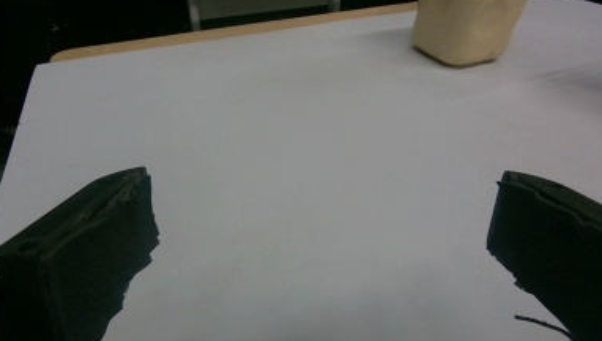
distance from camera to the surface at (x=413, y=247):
19.0 centimetres
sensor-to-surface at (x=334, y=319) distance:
15.7 centimetres
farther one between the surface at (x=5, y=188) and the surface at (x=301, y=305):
The surface at (x=5, y=188)
